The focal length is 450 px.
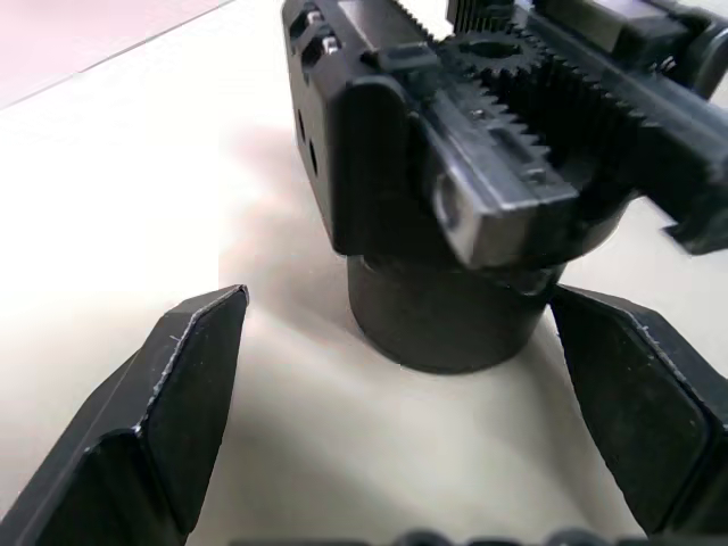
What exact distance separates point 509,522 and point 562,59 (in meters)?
0.076

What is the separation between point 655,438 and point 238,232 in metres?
0.110

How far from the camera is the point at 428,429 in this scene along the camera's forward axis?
0.297 ft

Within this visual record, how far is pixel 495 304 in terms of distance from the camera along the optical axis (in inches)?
3.44

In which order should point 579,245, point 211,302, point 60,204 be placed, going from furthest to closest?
point 60,204 → point 211,302 → point 579,245

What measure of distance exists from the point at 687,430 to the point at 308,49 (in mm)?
75

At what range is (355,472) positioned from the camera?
0.279 feet

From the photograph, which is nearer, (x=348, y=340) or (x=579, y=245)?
(x=579, y=245)

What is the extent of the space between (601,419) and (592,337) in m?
0.014

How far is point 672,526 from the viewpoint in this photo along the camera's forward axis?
6.3 cm

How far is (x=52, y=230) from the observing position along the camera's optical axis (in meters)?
0.135

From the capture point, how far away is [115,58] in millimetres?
225

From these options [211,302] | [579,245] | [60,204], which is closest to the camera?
[579,245]

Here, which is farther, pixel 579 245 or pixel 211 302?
pixel 211 302

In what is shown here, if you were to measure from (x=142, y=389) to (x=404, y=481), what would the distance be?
5.0 centimetres

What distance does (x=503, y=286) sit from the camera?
0.274 feet

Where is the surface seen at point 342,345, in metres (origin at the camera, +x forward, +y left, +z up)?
(0.104, 0.004, -0.017)

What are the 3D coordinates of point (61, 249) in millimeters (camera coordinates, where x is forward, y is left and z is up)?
(129, 86, 7)

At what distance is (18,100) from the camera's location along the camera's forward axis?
7.76 inches

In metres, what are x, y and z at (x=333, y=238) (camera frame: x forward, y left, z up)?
(0.069, 0.004, 0.005)

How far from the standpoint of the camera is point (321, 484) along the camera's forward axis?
0.084 m
